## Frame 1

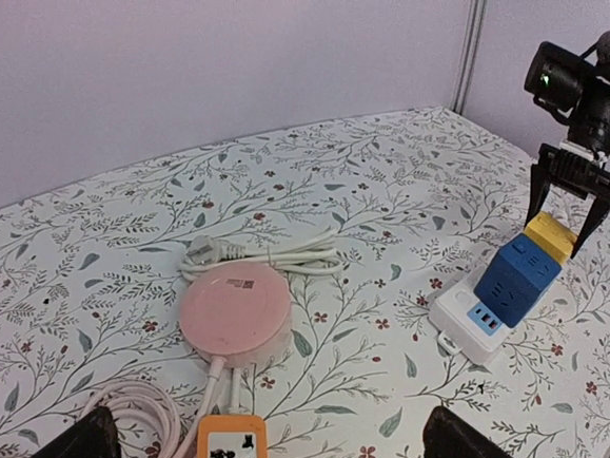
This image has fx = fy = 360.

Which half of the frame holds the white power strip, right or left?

right

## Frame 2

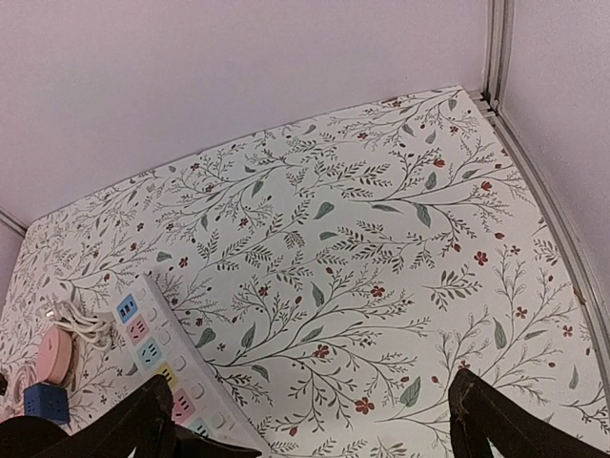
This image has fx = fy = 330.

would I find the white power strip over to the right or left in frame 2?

left

